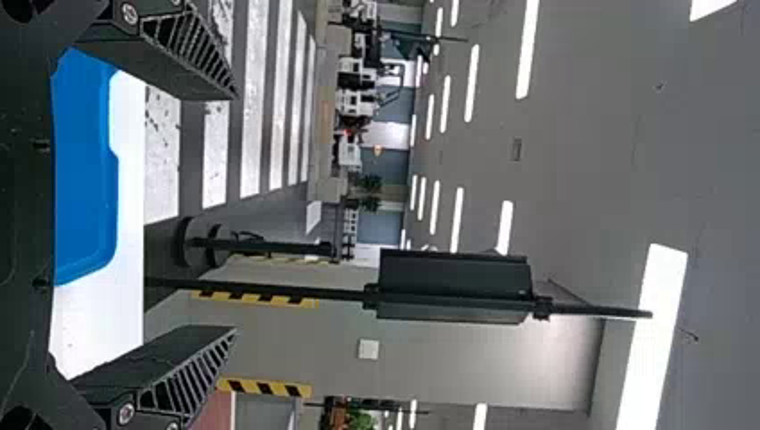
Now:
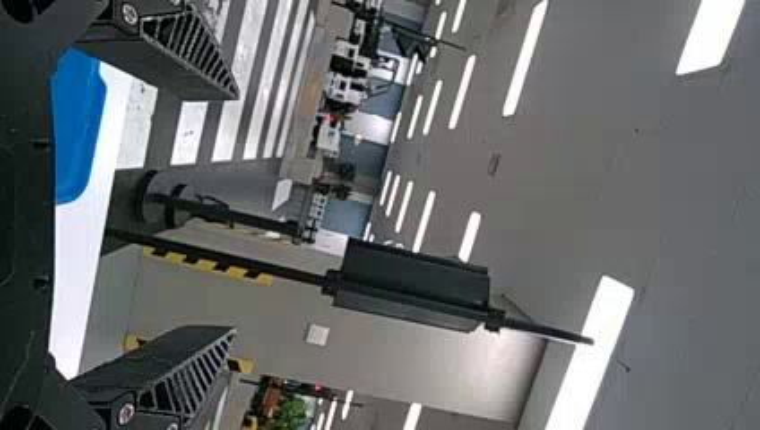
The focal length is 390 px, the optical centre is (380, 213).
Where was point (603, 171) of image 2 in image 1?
[630, 136]
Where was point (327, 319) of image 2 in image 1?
[374, 333]
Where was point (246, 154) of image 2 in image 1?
[272, 185]
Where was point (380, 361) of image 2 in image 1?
[435, 366]
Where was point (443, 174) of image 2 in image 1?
[468, 168]
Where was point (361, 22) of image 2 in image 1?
[360, 35]
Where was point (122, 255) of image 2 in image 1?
[172, 302]
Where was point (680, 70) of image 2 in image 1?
[694, 15]
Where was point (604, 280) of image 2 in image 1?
[654, 248]
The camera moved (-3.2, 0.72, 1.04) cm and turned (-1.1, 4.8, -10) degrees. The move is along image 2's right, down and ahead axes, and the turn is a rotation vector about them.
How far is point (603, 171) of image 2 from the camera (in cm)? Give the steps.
In image 1: (630, 136)
Lens distortion: small
With the camera's turn undone = (630, 136) rotated by (1.1, -4.8, 10) degrees = (596, 172)
Disparity in x = 596 - 603 = -7 px, too small to triangulate
Estimated depth ≈ 254.2 cm
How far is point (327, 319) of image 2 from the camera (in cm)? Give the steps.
In image 1: (374, 333)
Lens distortion: small
With the camera's turn undone = (374, 333) rotated by (1.1, -4.8, 10) degrees = (321, 320)
Disparity in x = 321 - 327 = -6 px, too small to triangulate
Estimated depth ≈ 251.2 cm
